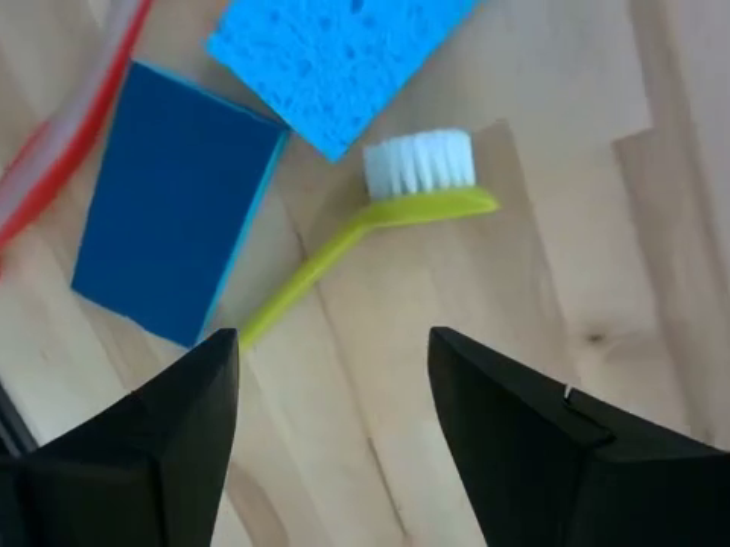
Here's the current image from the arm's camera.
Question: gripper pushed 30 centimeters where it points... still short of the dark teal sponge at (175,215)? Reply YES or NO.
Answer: NO.

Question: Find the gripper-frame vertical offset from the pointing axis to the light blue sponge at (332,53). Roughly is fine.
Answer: 7 centimeters up.

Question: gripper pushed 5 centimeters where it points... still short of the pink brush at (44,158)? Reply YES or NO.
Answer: YES.

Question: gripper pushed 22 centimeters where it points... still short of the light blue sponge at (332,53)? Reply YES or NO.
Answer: NO.

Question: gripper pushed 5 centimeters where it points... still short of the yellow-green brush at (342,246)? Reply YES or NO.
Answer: YES.

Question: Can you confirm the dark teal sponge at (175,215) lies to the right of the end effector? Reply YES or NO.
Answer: NO.

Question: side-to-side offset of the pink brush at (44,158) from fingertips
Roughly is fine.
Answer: 11 centimeters left.

